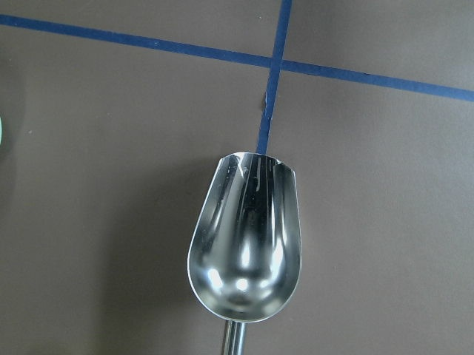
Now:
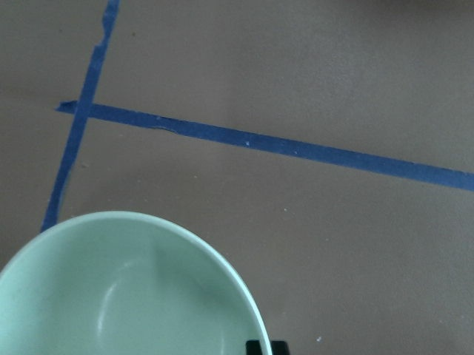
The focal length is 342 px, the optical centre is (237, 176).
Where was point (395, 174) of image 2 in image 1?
[72, 35]
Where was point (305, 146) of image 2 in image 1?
[20, 19]
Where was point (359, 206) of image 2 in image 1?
[52, 55]
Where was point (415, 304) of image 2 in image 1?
[82, 108]
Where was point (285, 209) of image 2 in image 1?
[9, 59]
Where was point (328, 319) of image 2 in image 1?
[34, 120]
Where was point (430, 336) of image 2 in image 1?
[90, 125]
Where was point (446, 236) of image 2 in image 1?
[100, 69]
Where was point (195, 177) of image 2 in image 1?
out of view
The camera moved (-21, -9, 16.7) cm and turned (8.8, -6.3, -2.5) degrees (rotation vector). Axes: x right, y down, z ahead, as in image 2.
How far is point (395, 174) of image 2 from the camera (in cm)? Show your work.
In image 1: (72, 35)
Lens distortion: small
Corrected for the turn = (72, 35) rotated by (-8.8, 6.3, 2.5) degrees = (127, 92)
Disparity in x = 127 - 395 = -268 px
Pixels from centre = 127 - 237 = -110 px
Depth = (focal length * move right - pixels from centre * move ahead) / disparity = (342 * (-21) - (-110) * 16.7) / (-268) = (-7182 - (-1837)) / (-268) = -5345 / (-268) = 19.9 cm
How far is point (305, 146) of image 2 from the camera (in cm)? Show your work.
In image 1: (20, 19)
Lens distortion: small
Corrected for the turn = (20, 19) rotated by (-8.8, 6.3, 2.5) degrees = (85, 78)
Disparity in x = 85 - 305 = -220 px
Pixels from centre = 85 - 237 = -152 px
Depth = (focal length * move right - pixels from centre * move ahead) / disparity = (342 * (-21) - (-152) * 16.7) / (-220) = (-7182 - (-2538.4)) / (-220) = -4643.6 / (-220) = 21.1 cm
